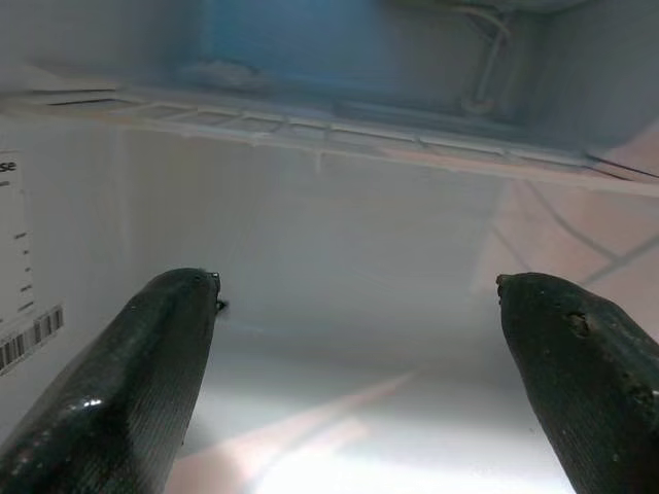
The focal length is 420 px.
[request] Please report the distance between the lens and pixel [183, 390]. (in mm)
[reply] 76
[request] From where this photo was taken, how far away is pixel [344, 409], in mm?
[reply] 294
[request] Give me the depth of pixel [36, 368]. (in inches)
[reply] 9.5
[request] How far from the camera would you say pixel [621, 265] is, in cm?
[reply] 24.6
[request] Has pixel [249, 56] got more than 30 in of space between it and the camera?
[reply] No
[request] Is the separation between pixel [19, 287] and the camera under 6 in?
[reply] No
